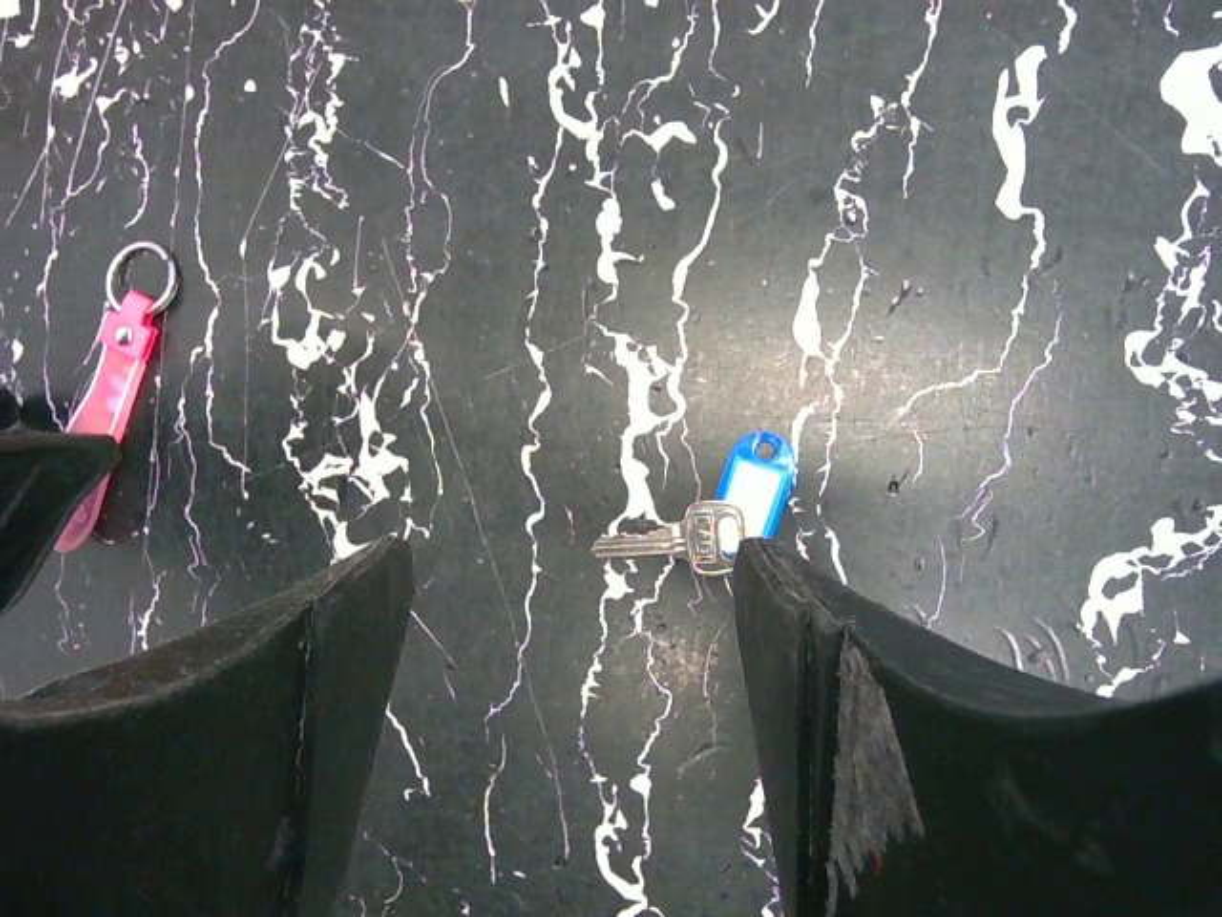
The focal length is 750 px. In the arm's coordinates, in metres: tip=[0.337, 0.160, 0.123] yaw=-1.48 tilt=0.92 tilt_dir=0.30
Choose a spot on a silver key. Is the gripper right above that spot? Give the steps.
Silver key: pixel (711, 530)
Where the gripper would land: (659, 519)
Gap right in the picture ≈ 0.017 m
Gap up in the picture ≈ -0.004 m
Picture right, in the arm's axes = (cos(yaw), sin(yaw)) = (cos(-1.48), sin(-1.48)) = (0.091, -0.996)
Picture up, in the arm's axes = (-sin(yaw), cos(yaw)) = (0.996, 0.091)
Move = gap right * picture right + gap up * picture up = 0.017 * (0.091, -0.996) + (-0.004) * (0.996, 0.091) = (-0.002, -0.017) m
Target = tip + move = (0.337, 0.160) + (-0.002, -0.017) = (0.335, 0.143) m
Distance to move = sqrt((-0.002)^2 + (-0.017)^2) = 0.017 m
Lined up (within 0.02 m)? 0.017 < 0.02, so yes
